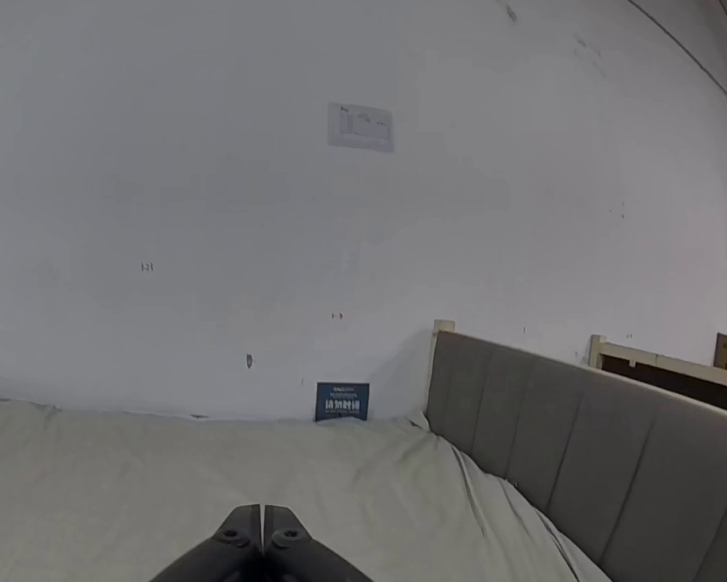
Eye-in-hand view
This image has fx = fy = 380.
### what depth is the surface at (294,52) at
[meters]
About 1.169 meters from the camera.

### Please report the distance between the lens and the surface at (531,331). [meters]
I'd say 1.406 meters.

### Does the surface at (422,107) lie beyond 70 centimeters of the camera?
Yes

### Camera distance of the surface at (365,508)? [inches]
I'd say 24.4 inches.

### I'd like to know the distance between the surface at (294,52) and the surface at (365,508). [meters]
That's roughly 1.376 meters.

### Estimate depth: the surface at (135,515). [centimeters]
The depth is 46.9 centimeters.

